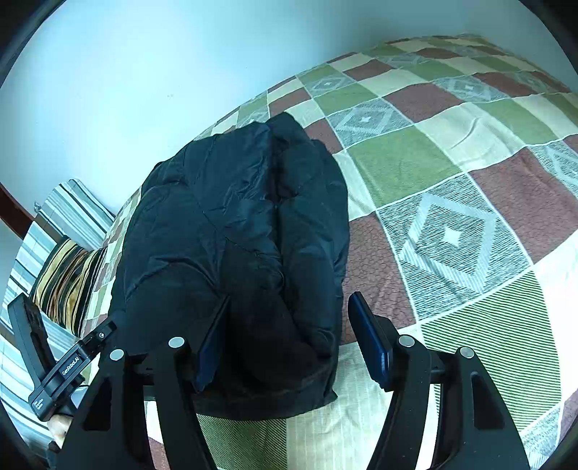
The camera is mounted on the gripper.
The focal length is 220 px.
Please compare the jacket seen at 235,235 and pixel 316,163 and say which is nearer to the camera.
Closer: the jacket seen at 235,235
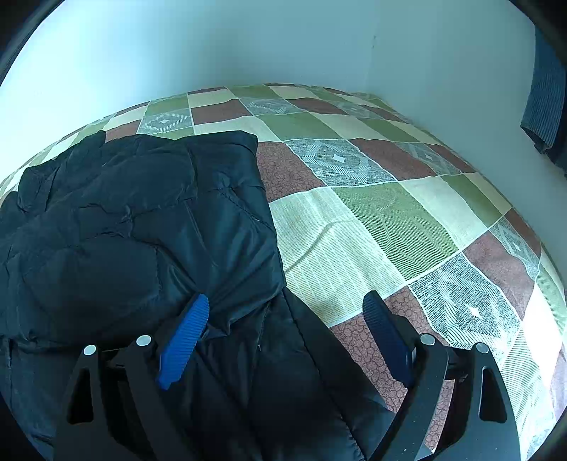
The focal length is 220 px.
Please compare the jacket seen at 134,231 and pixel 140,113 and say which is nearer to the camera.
Closer: the jacket seen at 134,231
